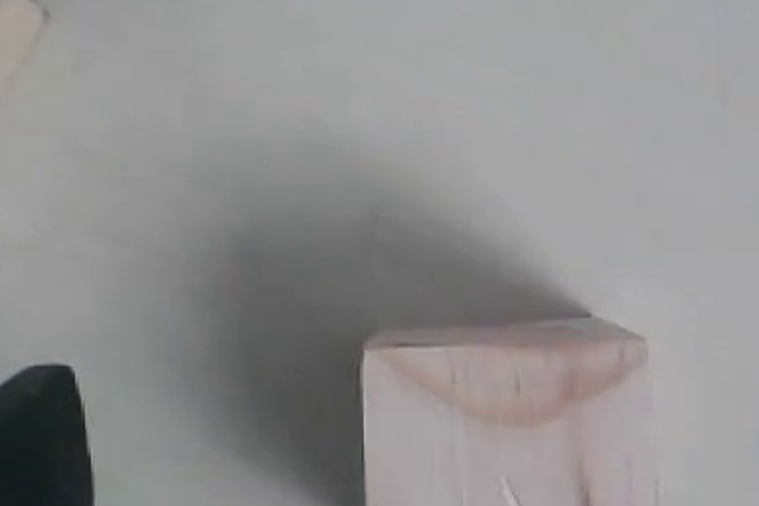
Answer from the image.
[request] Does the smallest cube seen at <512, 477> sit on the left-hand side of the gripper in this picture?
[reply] No
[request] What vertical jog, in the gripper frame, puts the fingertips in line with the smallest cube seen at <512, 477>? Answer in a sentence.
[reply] The up/down offset of the smallest cube seen at <512, 477> from the tool axis, in the gripper frame, is 0.060 m down.
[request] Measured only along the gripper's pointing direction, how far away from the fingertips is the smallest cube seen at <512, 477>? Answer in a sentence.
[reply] The forward offset of the smallest cube seen at <512, 477> from the gripper's fingertips along the approach axis is 0.065 m.
